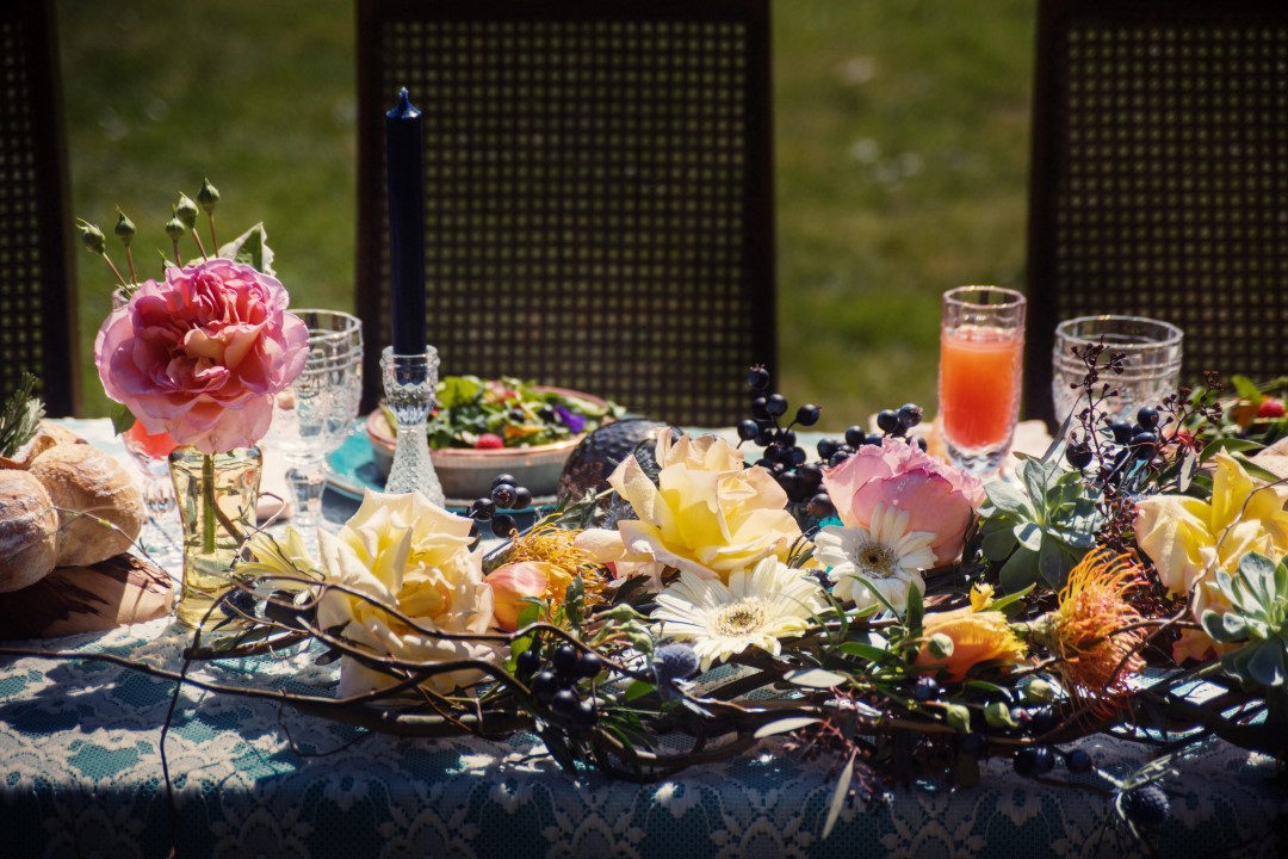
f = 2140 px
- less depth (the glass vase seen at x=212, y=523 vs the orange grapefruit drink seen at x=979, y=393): the glass vase
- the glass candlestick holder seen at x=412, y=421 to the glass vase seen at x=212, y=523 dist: 0.4 feet
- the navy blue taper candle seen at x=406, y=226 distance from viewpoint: 3.8 feet
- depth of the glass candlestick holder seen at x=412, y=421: 4.0 feet
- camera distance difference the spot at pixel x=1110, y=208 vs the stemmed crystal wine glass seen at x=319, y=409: 1.8 feet
